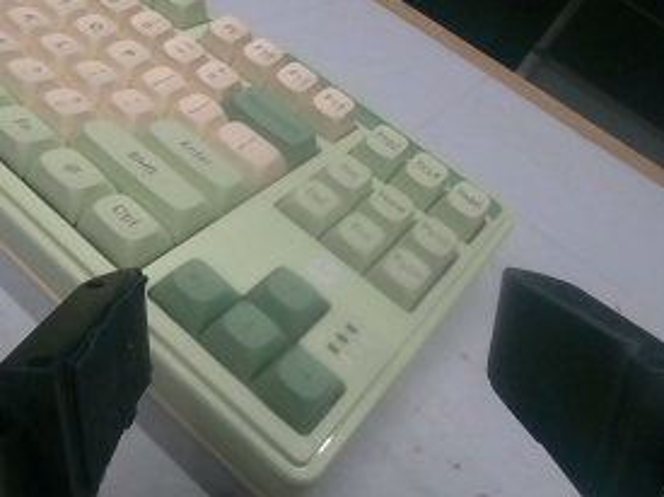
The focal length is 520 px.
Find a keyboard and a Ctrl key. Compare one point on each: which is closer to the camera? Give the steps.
Keyboard: at (136, 138), depth ≈ 17.5 cm
Ctrl key: at (119, 225), depth ≈ 14.5 cm
Comparison: 14.5 < 17.5
Closer: Ctrl key
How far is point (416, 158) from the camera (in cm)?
19.6
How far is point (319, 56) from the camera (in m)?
0.313
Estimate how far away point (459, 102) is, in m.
0.336
